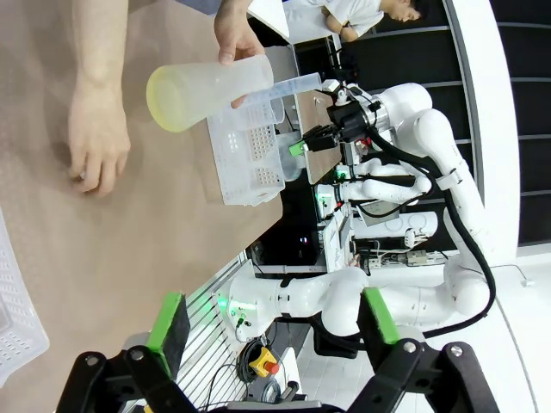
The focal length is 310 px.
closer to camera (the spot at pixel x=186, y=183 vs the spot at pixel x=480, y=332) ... The spot at pixel x=186, y=183.
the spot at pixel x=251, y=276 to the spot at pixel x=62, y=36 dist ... 82.3cm.
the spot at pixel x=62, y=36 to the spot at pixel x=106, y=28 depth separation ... 4.0cm.
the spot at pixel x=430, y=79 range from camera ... 378.7cm.
